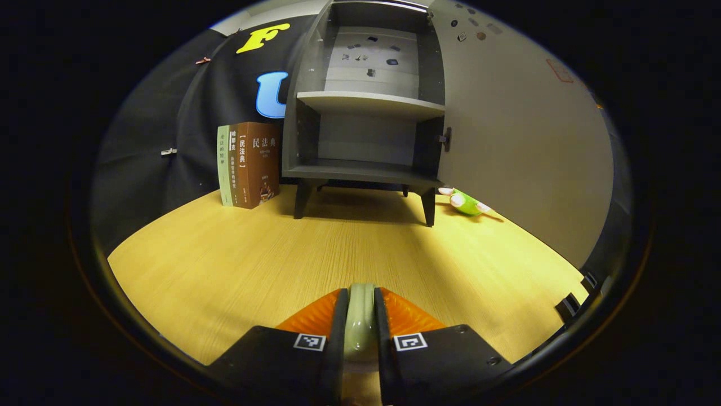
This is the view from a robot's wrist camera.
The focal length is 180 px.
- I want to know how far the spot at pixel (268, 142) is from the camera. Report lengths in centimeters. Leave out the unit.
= 47.7
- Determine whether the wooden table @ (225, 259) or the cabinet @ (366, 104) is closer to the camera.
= wooden table
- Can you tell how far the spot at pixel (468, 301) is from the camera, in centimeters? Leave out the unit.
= 19.0
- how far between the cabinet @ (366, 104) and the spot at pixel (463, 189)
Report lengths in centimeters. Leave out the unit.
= 30.4
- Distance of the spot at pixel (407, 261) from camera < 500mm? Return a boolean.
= true
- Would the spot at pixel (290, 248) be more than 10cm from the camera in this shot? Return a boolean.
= true
